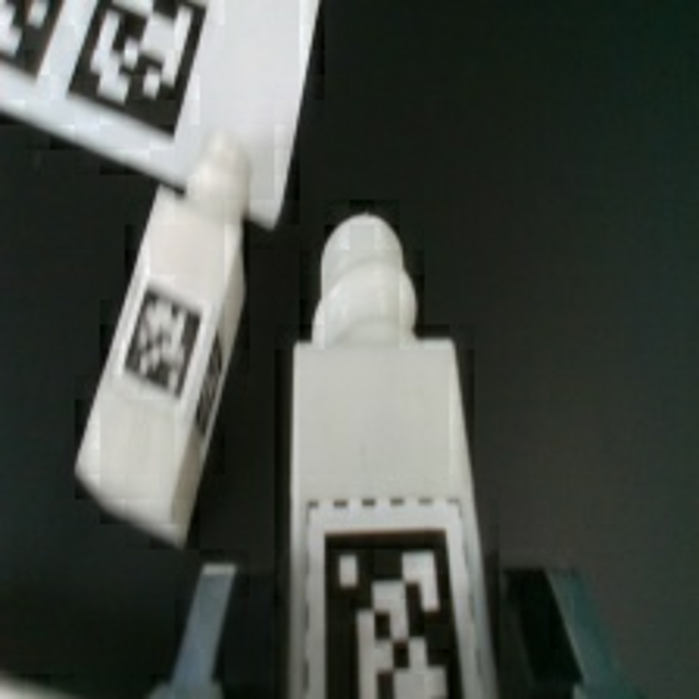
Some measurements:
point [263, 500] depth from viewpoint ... 0.184 metres
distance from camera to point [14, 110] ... 0.210 metres
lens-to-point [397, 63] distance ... 0.247 metres
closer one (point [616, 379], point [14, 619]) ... point [14, 619]
